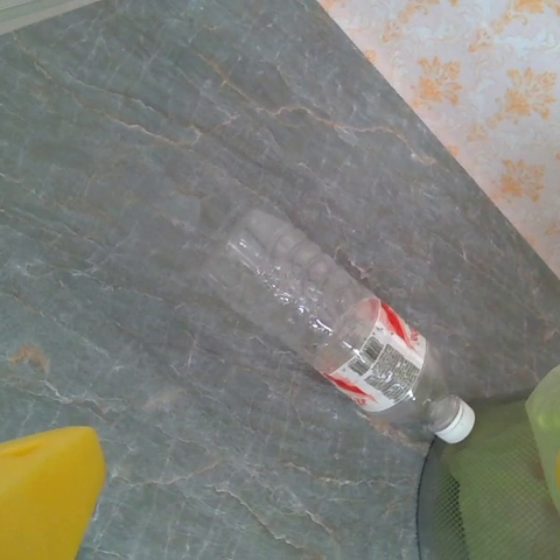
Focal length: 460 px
If a vertical line through the gripper splits the frame and I delete the piece lacking the white cap at (457,431), is it the left or right piece that gets deleted?
Answer:
Left
After a left-right flip of the image, is the bottle at (267,271) to the right or left of the white cap at (457,431)?
Answer:
Right
